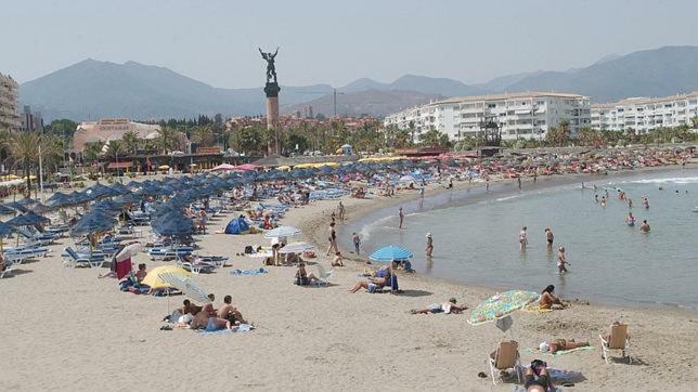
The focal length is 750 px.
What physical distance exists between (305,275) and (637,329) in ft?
25.2

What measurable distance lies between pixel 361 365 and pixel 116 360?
12.3 ft

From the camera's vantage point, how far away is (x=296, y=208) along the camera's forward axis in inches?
1657

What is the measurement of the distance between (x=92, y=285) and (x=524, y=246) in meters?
15.2

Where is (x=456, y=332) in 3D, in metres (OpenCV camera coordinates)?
(1.89, 2.40, 13.20)

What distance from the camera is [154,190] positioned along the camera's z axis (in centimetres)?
3925

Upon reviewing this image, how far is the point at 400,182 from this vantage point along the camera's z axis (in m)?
58.8

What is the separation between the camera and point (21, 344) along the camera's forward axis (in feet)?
41.0

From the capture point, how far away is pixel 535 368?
9.99 metres

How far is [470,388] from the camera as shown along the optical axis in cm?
1018

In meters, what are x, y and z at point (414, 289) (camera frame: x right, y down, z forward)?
(1.53, 2.19, 17.59)

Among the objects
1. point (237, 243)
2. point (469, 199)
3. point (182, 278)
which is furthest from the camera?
point (469, 199)

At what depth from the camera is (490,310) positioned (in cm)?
1062

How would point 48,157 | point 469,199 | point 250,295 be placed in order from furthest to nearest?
point 48,157 → point 469,199 → point 250,295

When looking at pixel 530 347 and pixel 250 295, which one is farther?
pixel 250 295

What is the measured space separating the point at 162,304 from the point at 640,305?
33.9ft

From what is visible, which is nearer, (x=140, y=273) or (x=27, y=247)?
(x=140, y=273)

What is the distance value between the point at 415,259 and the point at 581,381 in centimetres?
1460

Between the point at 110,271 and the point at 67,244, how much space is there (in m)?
7.50

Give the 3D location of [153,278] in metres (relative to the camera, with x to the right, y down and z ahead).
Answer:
(-4.18, 1.77, 16.11)

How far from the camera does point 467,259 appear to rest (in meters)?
24.9

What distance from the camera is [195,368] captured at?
11.1 meters

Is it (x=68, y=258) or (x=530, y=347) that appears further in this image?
(x=68, y=258)
